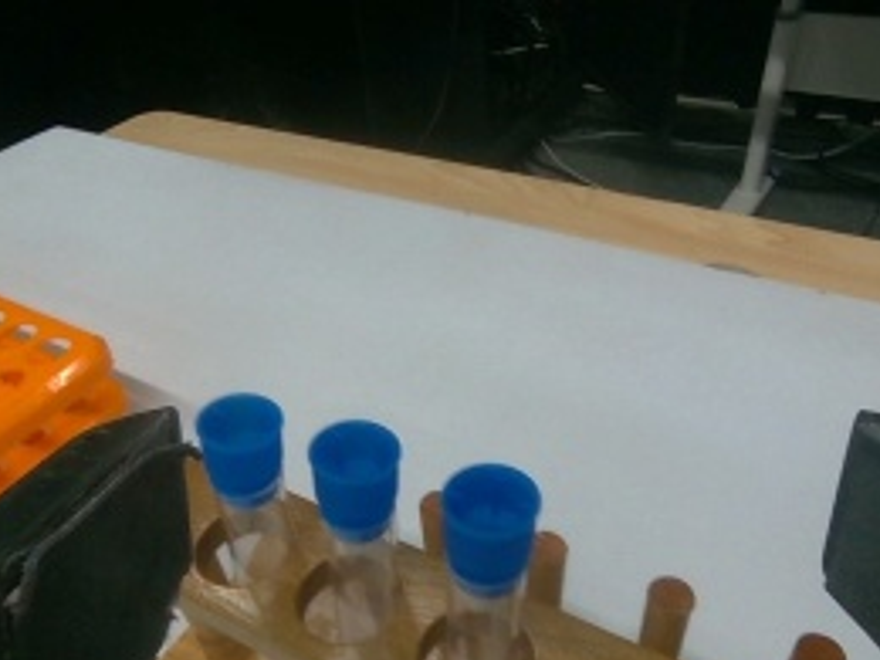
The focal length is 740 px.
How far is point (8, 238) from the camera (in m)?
0.472
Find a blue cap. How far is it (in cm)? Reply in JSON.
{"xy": [357, 448], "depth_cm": 13.3}
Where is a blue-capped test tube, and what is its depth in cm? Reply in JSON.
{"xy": [489, 492], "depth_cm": 12.3}
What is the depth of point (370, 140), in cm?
159.2
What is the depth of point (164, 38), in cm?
147.6
